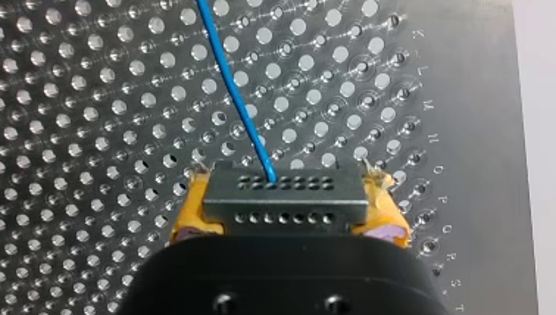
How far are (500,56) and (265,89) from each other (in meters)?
0.134

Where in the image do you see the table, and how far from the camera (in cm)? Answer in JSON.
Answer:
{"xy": [84, 128], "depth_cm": 29.1}

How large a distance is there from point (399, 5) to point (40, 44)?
0.214 m

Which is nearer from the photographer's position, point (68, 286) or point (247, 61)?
point (247, 61)

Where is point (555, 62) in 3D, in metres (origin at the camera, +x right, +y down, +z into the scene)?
(0.168, -0.057, 0.268)

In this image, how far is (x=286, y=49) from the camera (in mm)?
259

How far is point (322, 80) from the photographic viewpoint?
0.260 metres

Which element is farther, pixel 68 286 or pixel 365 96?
pixel 68 286

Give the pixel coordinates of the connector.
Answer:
(281,209)

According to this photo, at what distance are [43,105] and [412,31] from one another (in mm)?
231

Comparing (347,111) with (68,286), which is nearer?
(347,111)

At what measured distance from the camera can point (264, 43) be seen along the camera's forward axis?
258 mm

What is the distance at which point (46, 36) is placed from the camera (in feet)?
0.898

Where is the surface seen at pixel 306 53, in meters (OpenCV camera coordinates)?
(0.017, -0.060, 0.257)

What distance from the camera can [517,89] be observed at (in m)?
0.250

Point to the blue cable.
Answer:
[230, 75]

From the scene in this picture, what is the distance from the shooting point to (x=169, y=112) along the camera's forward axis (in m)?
0.282

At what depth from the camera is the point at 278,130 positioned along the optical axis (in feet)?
0.892

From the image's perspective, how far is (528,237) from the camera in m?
0.275

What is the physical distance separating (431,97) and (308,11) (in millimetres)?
87
